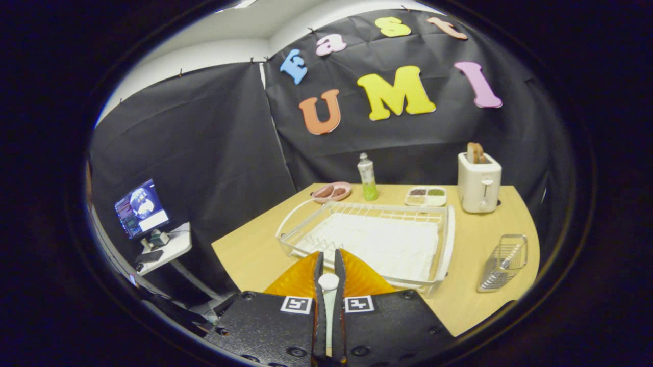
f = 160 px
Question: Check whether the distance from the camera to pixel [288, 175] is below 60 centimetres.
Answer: nope

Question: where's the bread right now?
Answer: in the toaster

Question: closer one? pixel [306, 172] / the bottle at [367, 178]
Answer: the bottle at [367, 178]

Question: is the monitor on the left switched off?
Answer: no, its screen is lit

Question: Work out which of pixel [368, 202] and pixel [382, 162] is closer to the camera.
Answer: pixel [368, 202]

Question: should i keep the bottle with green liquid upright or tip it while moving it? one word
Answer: upright

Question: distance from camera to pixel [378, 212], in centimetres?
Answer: ~57.3 centimetres

